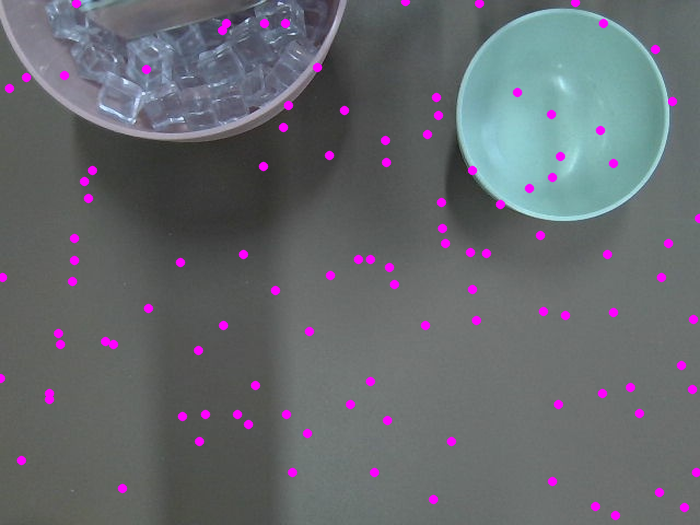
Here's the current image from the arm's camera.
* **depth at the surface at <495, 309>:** 37.2cm
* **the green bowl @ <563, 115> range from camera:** 36.5cm
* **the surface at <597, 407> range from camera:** 37.3cm
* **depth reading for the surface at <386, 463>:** 37.1cm
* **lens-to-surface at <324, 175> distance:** 37.1cm
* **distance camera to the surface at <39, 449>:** 36.9cm
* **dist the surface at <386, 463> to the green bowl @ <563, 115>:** 28.4cm
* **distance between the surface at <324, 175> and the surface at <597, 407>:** 26.4cm
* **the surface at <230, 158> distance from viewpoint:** 37.0cm
